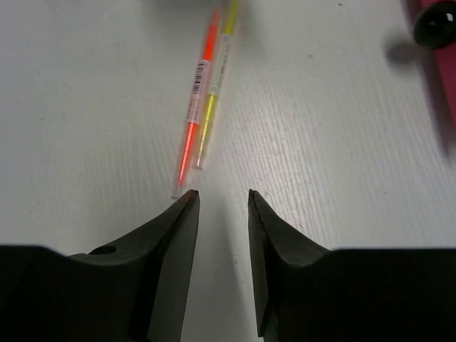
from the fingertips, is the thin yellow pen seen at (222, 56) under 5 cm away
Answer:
no
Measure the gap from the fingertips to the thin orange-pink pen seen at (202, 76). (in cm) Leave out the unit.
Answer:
11.1
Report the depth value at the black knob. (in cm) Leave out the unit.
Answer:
19.1
